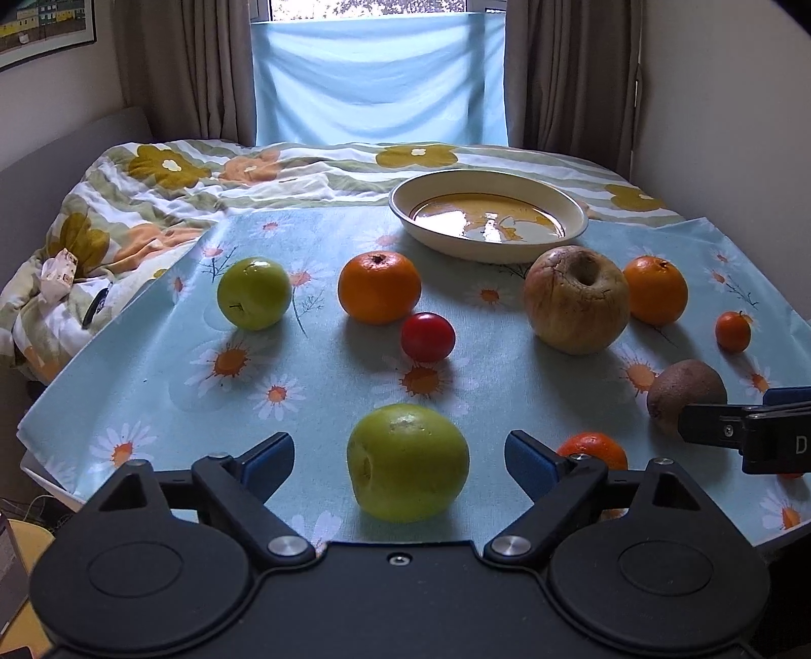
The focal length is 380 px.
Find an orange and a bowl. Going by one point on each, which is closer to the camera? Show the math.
Orange: pixel (378, 284), depth ≈ 24.1 cm
Bowl: pixel (496, 248), depth ≈ 28.0 cm
Comparison: 24.1 < 28.0
Closer: orange
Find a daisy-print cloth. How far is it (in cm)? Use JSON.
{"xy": [170, 388], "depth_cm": 22.8}
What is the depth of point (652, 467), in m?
0.09
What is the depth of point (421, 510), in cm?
14.5
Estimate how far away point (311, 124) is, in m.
1.44
